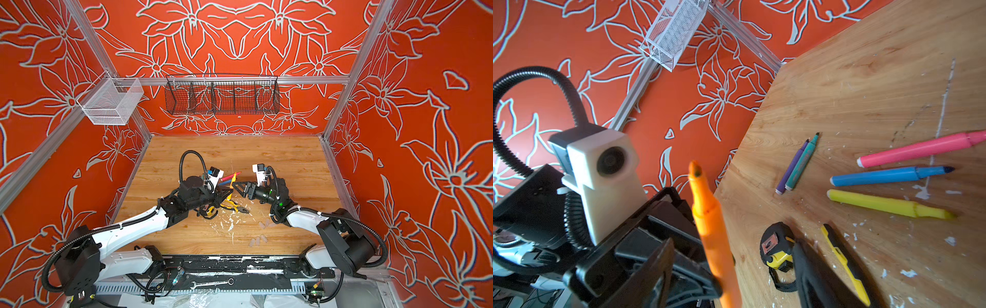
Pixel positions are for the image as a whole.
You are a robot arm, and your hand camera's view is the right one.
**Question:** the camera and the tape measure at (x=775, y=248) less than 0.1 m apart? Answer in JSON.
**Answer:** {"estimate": false}

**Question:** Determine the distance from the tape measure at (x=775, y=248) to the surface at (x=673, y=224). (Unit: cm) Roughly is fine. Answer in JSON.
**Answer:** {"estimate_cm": 19}

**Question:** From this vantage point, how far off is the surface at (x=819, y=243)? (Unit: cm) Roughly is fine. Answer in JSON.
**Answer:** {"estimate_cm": 25}

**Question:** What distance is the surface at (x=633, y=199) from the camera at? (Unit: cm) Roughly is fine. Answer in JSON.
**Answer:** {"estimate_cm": 16}

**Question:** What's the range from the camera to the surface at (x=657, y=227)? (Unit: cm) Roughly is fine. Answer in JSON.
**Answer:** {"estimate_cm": 15}

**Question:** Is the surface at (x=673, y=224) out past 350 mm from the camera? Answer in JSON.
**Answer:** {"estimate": false}

